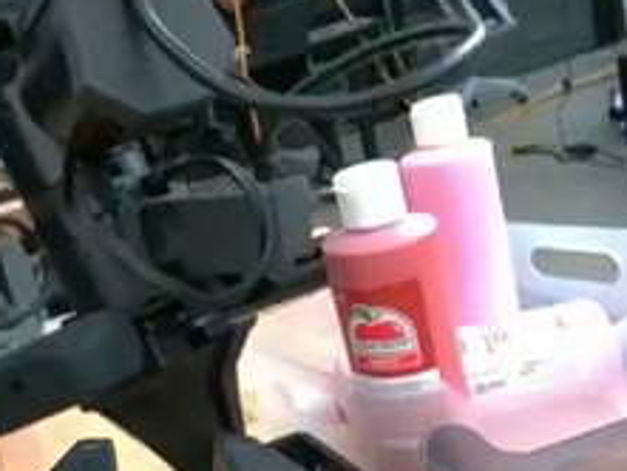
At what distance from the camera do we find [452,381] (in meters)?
0.420

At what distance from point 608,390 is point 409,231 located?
148 millimetres

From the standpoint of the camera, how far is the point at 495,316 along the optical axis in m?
0.549

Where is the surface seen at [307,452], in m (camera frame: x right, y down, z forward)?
(-0.003, 0.100, 0.431)

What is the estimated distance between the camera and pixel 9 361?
1.049 ft

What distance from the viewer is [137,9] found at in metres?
0.320

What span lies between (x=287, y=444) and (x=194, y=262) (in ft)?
0.370

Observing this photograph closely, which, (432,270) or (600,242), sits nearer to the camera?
(432,270)

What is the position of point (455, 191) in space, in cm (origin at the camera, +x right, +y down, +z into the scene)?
(7.2, -2.2, 53.1)

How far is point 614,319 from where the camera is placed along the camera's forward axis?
0.527 meters

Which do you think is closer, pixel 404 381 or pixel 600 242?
pixel 404 381

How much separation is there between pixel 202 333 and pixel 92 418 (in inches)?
12.09

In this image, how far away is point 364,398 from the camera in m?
0.420

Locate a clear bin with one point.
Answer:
(617, 305)

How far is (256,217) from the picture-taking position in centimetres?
36.0

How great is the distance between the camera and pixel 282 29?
427.6 centimetres

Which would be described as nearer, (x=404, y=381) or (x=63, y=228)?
(x=63, y=228)

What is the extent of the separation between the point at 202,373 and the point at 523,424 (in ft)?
0.509
